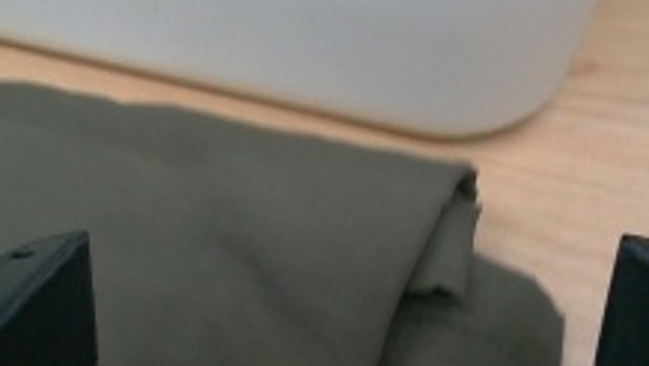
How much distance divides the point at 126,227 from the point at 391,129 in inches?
3.09

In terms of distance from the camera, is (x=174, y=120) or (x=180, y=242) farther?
(x=174, y=120)

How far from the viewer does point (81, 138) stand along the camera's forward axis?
15.6 centimetres

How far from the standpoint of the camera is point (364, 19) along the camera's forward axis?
0.493 feet

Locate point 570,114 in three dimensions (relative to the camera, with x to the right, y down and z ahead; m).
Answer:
(0.068, -0.019, 0.186)

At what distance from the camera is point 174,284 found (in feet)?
0.420

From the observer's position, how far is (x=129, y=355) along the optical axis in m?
0.121

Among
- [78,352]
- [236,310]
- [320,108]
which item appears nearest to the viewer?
[78,352]

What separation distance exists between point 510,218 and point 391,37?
0.174 ft

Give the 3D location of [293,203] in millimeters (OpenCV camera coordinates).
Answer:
(-7, 4, 134)

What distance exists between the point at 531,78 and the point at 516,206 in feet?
0.103

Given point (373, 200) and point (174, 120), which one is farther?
point (174, 120)

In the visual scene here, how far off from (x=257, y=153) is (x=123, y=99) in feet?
0.227

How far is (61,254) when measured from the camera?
0.083 meters

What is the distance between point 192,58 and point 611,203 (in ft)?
0.380

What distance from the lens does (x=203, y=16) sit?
0.542ft

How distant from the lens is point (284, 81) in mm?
176

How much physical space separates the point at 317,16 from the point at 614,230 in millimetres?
88

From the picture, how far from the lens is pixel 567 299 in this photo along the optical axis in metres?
0.148

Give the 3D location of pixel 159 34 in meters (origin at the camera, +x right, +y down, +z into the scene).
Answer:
(-0.045, -0.040, 0.177)

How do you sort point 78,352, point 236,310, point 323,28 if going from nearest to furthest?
point 78,352 → point 236,310 → point 323,28

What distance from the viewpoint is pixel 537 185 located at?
170 millimetres

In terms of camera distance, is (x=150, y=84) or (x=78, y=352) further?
(x=150, y=84)
